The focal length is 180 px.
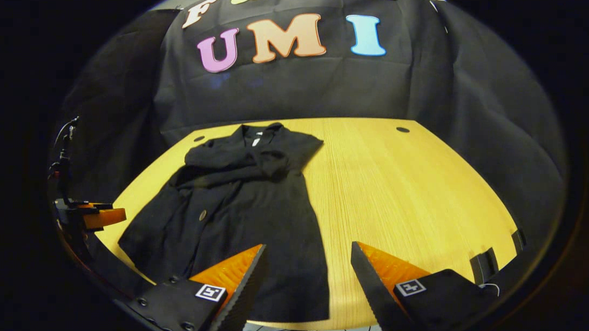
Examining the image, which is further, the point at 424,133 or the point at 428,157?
the point at 424,133

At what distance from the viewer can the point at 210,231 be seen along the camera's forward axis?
9.36 inches

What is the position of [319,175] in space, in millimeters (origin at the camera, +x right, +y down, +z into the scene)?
(53, 22, 365)

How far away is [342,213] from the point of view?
0.27 metres

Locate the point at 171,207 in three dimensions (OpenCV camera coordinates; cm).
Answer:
(-25.2, 8.6, 28.7)

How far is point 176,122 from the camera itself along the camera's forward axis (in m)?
0.98

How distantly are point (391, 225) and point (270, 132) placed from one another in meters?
0.46

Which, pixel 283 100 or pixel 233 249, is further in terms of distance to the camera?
pixel 283 100

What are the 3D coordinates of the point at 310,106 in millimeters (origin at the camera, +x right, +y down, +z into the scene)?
(75, -336, 844)

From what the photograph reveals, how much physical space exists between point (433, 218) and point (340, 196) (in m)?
0.18

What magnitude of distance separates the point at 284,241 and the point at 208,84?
1.02m

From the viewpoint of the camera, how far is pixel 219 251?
0.20m

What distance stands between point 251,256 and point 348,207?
0.20m

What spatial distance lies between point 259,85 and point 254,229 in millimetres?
826

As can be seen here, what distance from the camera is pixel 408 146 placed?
1.487ft

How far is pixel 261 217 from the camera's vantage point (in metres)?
0.27

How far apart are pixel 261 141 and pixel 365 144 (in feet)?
1.03

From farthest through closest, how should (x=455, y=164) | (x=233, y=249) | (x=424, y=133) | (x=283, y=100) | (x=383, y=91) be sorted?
1. (x=283, y=100)
2. (x=383, y=91)
3. (x=424, y=133)
4. (x=455, y=164)
5. (x=233, y=249)

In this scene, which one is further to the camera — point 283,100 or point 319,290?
point 283,100

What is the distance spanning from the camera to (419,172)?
338 millimetres

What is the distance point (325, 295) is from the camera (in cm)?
14.9

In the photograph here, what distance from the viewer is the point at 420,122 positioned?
0.72 m

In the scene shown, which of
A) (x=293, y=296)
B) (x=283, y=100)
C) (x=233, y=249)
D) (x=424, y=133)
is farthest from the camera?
(x=283, y=100)
